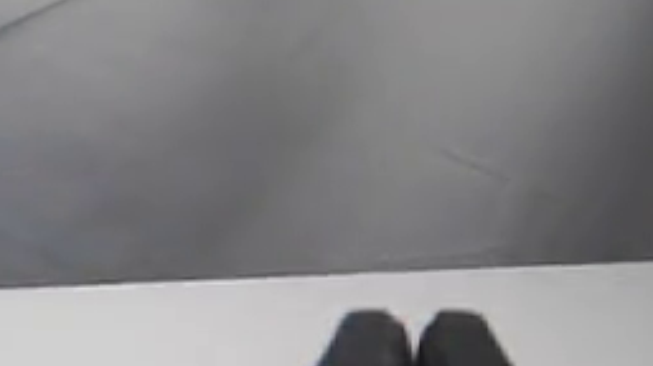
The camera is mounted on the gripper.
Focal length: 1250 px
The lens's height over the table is 29.8cm.
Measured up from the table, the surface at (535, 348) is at 0.0cm.
